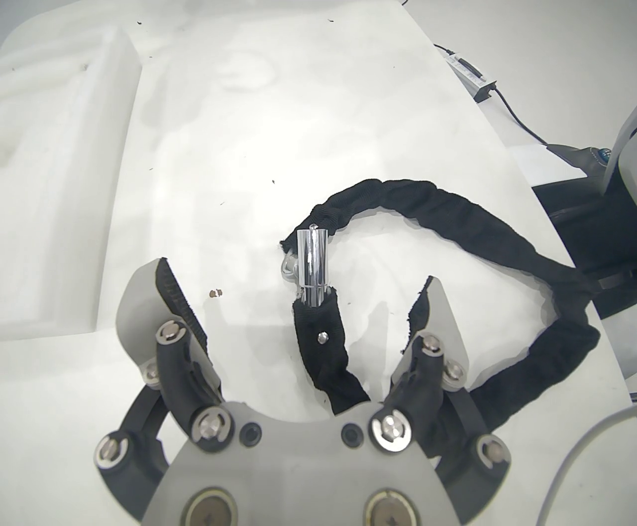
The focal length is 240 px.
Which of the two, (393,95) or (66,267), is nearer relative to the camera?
(66,267)

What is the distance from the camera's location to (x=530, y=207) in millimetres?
200

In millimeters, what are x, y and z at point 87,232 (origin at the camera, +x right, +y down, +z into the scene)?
(-160, -25, 167)

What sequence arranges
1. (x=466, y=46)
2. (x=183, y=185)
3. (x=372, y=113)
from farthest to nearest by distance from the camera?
(x=466, y=46) → (x=372, y=113) → (x=183, y=185)

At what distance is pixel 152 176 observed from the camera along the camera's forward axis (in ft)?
0.67

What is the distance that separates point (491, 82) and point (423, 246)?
4.721 feet

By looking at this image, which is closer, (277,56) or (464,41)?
(277,56)

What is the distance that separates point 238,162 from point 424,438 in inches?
8.81

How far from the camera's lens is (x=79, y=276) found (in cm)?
15.6

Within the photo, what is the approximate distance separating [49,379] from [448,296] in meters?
0.29

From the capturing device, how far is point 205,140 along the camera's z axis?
0.717 ft

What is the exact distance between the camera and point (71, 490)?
12.8cm

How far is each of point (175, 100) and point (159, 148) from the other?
0.07 meters

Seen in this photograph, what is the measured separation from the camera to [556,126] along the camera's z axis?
1.06 meters

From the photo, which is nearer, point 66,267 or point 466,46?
point 66,267

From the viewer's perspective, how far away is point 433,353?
0.268 feet

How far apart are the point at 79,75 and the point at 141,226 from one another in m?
0.17

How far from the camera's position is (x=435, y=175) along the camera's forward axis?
0.21 metres

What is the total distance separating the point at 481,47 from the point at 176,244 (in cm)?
196.7

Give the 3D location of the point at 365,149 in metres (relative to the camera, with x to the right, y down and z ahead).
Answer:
(0.056, -0.109, 0.218)

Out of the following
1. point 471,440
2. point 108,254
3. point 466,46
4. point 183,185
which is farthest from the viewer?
point 466,46

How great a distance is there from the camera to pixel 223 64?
25.5 cm

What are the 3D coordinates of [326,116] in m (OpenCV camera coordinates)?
(0.021, -0.148, 0.230)
